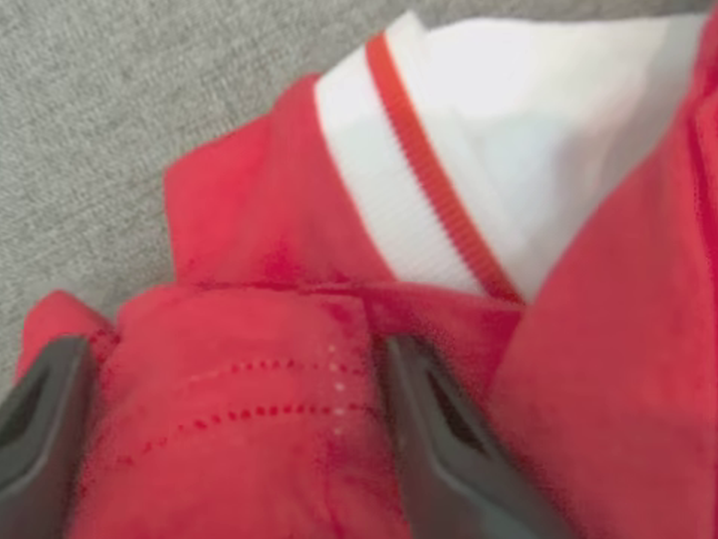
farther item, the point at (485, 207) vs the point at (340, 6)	the point at (340, 6)
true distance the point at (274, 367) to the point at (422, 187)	33 mm
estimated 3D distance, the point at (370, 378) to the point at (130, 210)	61 mm
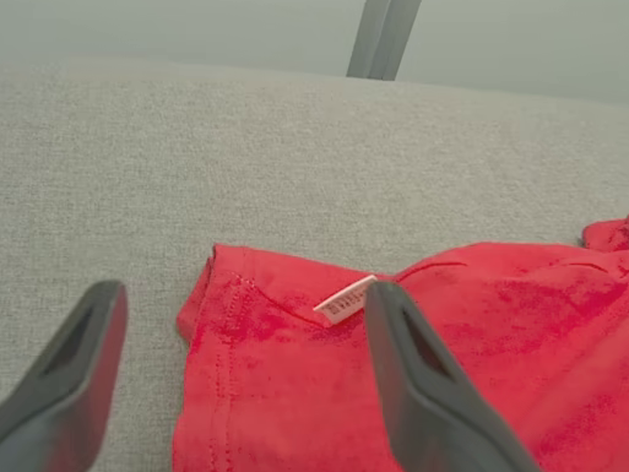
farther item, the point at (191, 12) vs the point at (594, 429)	the point at (191, 12)
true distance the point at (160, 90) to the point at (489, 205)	232 mm
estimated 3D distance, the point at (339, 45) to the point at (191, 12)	201 mm
